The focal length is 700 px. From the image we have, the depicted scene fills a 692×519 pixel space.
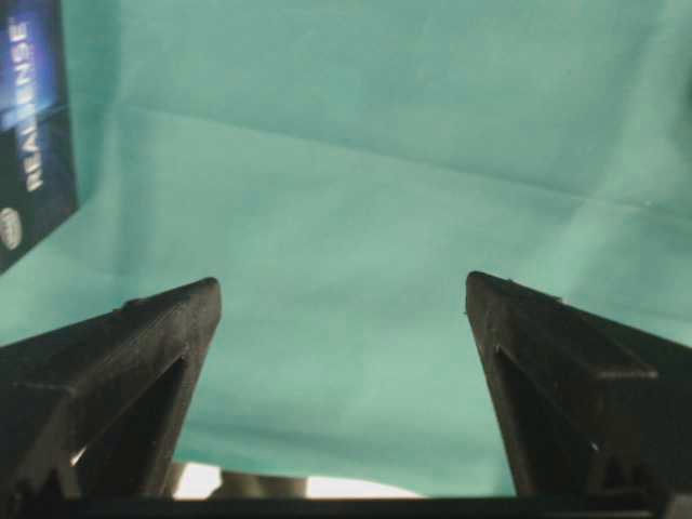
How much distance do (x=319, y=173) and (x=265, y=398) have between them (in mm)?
156

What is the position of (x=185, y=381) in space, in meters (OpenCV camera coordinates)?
(-0.032, 0.023, 0.144)

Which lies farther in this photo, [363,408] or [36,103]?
[363,408]

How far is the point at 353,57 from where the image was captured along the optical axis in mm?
363

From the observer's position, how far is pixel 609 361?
0.098 m

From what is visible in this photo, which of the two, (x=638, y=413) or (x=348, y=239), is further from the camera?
(x=348, y=239)

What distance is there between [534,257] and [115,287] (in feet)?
0.828

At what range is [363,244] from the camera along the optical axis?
0.405 meters

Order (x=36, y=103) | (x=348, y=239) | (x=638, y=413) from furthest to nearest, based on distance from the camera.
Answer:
1. (x=348, y=239)
2. (x=36, y=103)
3. (x=638, y=413)

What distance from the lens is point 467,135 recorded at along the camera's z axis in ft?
1.223

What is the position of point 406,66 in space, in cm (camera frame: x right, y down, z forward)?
(3.3, -10.5, 36.2)

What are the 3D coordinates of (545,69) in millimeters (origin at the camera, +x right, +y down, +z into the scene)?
(103, -101, 354)

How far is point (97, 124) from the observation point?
39.1 cm

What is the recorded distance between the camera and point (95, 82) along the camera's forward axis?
0.381m

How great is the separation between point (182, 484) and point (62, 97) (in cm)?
27.1

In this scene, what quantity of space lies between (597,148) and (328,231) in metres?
0.152

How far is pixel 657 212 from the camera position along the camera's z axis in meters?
0.378

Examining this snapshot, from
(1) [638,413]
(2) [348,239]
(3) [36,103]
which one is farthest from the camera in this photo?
(2) [348,239]

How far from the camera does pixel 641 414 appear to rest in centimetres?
8.4

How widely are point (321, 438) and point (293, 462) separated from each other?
0.029 metres

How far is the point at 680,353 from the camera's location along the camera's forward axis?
0.101 m

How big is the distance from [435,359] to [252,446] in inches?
5.51
